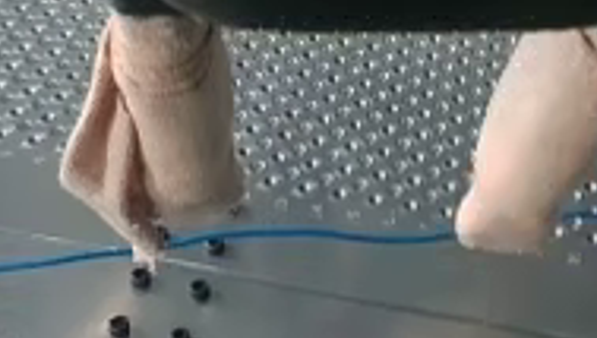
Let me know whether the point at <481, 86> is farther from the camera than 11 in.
Yes.
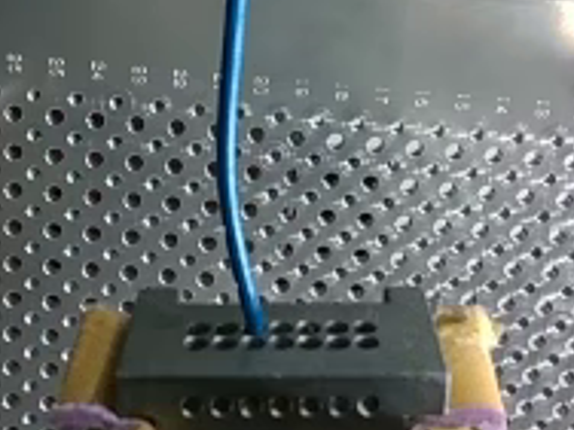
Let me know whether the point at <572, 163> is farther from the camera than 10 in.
Yes.
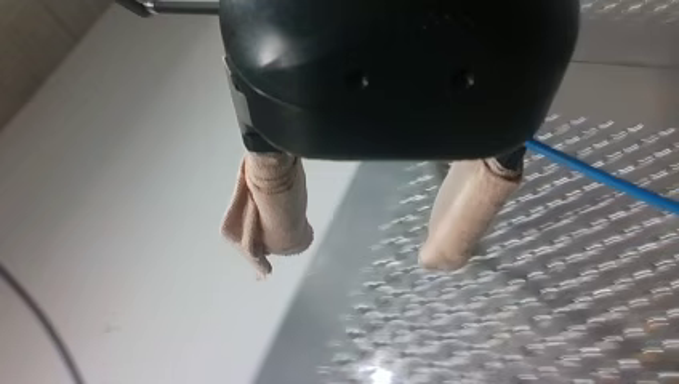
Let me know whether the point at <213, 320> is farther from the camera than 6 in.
Yes.
